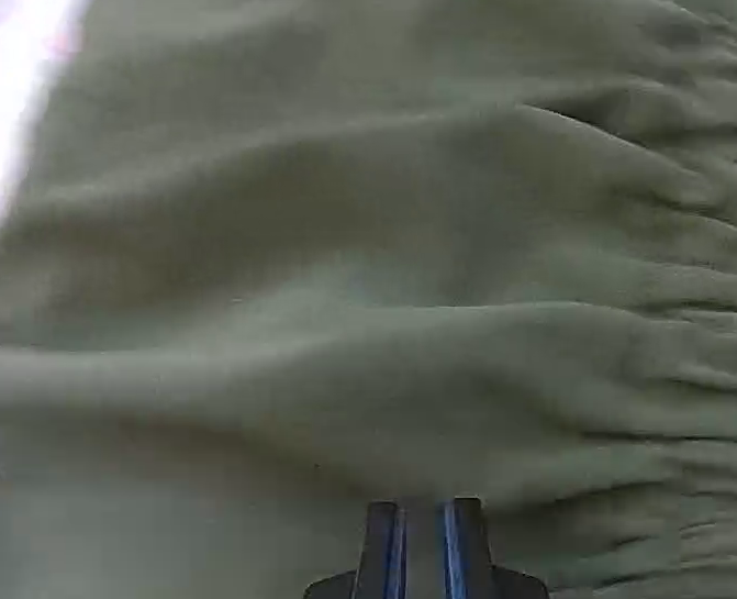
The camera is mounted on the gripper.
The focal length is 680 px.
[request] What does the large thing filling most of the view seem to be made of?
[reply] It seems to be made of soft, wrinkled fabric.
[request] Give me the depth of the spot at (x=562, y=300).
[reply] 14.3 centimeters.
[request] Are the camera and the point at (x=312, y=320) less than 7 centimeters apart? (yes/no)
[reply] No.
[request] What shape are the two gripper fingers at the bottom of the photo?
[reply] Narrow, upright and flat-topped
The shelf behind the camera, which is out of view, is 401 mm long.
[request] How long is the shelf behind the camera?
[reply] The shelf behind the camera is 401 mm long.
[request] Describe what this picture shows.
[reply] A dark gripper with blue inner edges is in front of a wrinkled grayish-green cloth that is gathered along the right side, with a bright white patch at the upper left.
